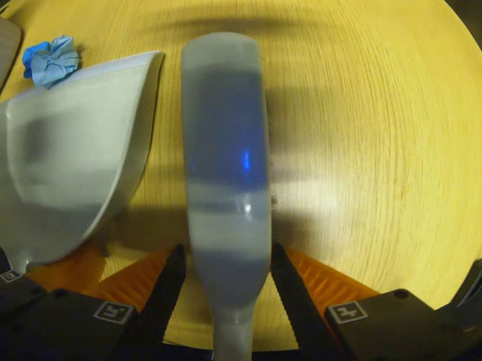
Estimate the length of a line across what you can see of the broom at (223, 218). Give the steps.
Actual size ≈ 4.2 cm
Edges: (187, 221), (271, 216)
Apparent size = √((271 - 187)² + (221 - 216)²) = 84 px
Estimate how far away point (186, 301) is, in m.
0.148
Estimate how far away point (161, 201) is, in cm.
14.6
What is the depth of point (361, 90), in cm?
12.7
